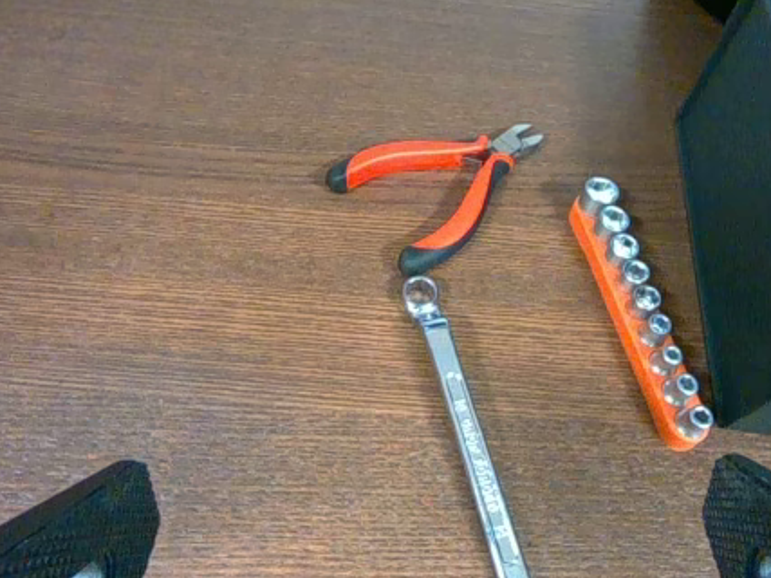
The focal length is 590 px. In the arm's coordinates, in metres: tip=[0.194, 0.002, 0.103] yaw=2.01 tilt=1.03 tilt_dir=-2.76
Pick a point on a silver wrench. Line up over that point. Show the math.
Silver wrench: at (419, 291)
Going straight down, the gripper lands at: (398, 576)
Gap right in the picture ≈ 0.005 m
Gap up in the picture ≈ 0.108 m
Picture right, in the arm's axes = (cos(yaw), sin(yaw)) = (cos(2.01), sin(2.01)) = (-0.425, 0.905)
Picture up, in the arm's axes = (-sin(yaw), cos(yaw)) = (-0.905, -0.425)
Move = gap right · picture right + gap up · picture up = 0.005 · (-0.425, 0.905) + 0.108 · (-0.905, -0.425) = (-0.100, -0.041) m
Target = tip + move = (0.194, 0.002) + (-0.100, -0.041) = (0.094, -0.039) m
Length of the move = √((-0.100)² + (-0.041)²) = 0.108 m
Lined up before the move (within 0.02 m)? 0.108 ≥ 0.02, so no
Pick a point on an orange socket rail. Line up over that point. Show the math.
Orange socket rail: at (627, 326)
Going straight down, the gripper lands at: (398, 576)
Gap right in the picture ≈ 0.090 m
Gap up in the picture ≈ 0.093 m
Picture right, in the arm's axes = (cos(yaw), sin(yaw)) = (cos(2.01), sin(2.01)) = (-0.425, 0.905)
Picture up, in the arm's axes = (-sin(yaw), cos(yaw)) = (-0.905, -0.425)
Move = gap right · picture right + gap up · picture up = 0.090 · (-0.425, 0.905) + 0.093 · (-0.905, -0.425) = (-0.122, 0.042) m
Target = tip + move = (0.194, 0.002) + (-0.122, 0.042) = (0.072, 0.044) m
Length of the move = √((-0.122)² + 0.042²) = 0.129 m
Lined up before the move (within 0.02 m)? 0.129 ≥ 0.02, so no
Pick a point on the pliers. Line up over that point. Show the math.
Pliers: at (390, 158)
Going straight down, the gripper lands at: (398, 576)
Gap right in the picture ≈ -0.011 m
Gap up in the picture ≈ 0.177 m
Picture right, in the arm's axes = (cos(yaw), sin(yaw)) = (cos(2.01), sin(2.01)) = (-0.425, 0.905)
Picture up, in the arm's axes = (-sin(yaw), cos(yaw)) = (-0.905, -0.425)
Move = gap right · picture right + gap up · picture up = -0.011 · (-0.425, 0.905) + 0.177 · (-0.905, -0.425) = (-0.156, -0.085) m
Target = tip + move = (0.194, 0.002) + (-0.156, -0.085) = (0.038, -0.083) m
Length of the move = √((-0.156)² + (-0.085)²) = 0.178 m
Lined up before the move (within 0.02 m)? 0.178 ≥ 0.02, so no
